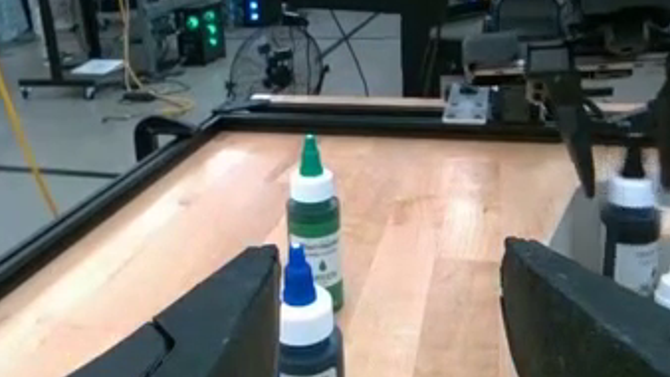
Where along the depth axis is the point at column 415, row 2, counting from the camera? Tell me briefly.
Looks like 1.153m.
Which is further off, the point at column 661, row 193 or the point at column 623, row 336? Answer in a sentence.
The more distant is the point at column 661, row 193.
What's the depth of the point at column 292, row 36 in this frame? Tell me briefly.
Somewhere near 3.471m.
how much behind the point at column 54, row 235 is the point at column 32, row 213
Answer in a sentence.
The point at column 32, row 213 sits 2.160m further back.
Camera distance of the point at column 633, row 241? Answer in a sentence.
It's roughly 0.334m from the lens.
